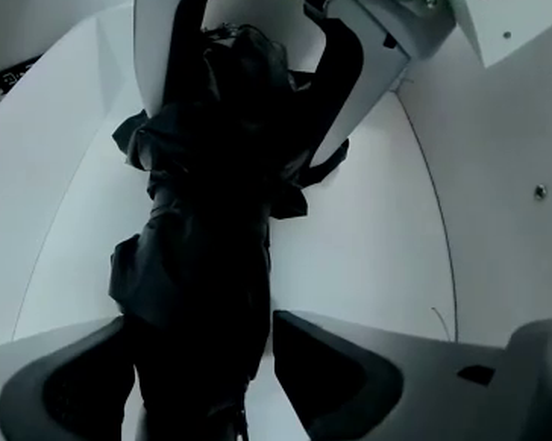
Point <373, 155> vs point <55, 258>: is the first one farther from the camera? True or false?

true

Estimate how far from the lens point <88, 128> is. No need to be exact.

Roughly 0.14 meters from the viewpoint.

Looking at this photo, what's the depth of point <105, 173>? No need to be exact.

It's 0.13 meters away.

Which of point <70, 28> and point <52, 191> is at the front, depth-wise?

The nearer one is point <52, 191>.

